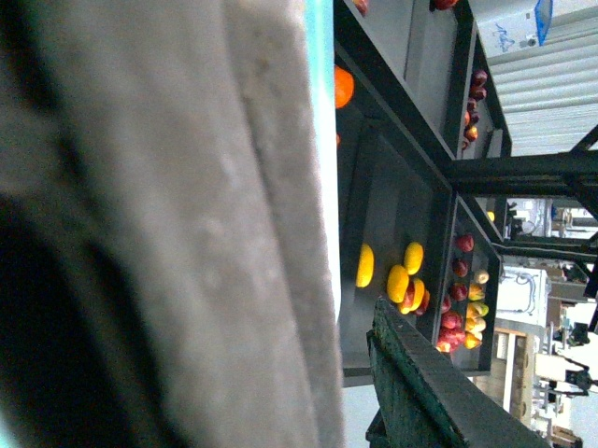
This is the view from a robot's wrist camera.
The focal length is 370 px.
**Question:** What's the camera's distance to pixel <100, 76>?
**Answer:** It's 7.9 centimeters away.

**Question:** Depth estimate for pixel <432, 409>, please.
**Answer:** About 6.7 centimeters.

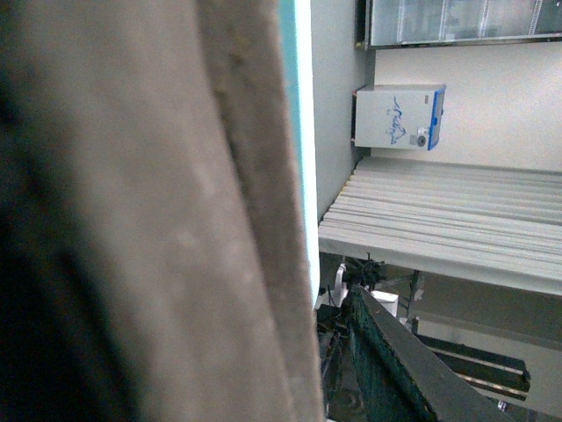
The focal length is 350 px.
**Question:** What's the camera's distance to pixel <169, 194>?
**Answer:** It's 6.6 centimeters away.

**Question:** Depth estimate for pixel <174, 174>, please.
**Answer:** About 6.7 centimeters.

